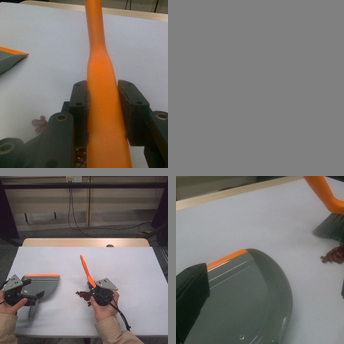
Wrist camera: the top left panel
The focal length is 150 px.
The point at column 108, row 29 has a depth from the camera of 31.2 centimeters.
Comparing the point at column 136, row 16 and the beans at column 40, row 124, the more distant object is the point at column 136, row 16.
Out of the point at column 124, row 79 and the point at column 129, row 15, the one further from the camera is the point at column 129, row 15.
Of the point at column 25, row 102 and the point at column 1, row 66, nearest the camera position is the point at column 25, row 102.
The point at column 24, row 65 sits 24.3 centimeters from the camera.
